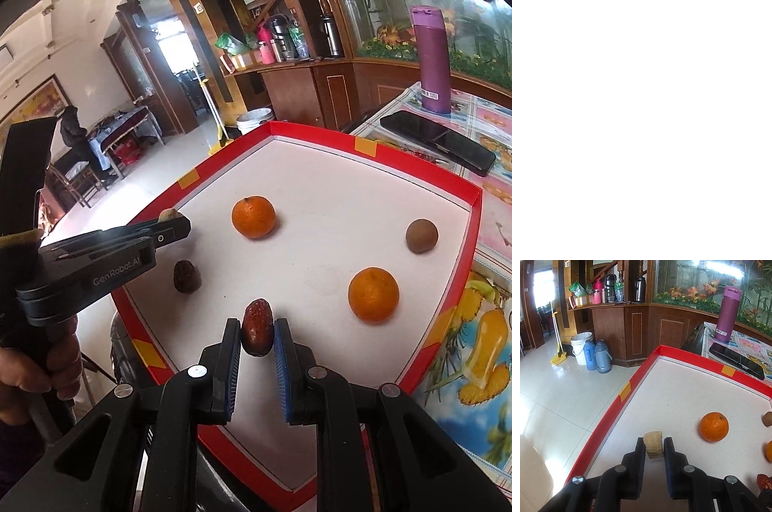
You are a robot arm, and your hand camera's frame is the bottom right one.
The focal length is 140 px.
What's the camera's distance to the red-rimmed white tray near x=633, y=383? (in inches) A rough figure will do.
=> 7 in
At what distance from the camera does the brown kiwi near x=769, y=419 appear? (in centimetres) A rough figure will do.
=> 17 cm
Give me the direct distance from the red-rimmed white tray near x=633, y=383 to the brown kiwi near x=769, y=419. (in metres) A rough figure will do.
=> 0.22 m
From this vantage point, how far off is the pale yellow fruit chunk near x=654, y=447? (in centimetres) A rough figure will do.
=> 11 cm
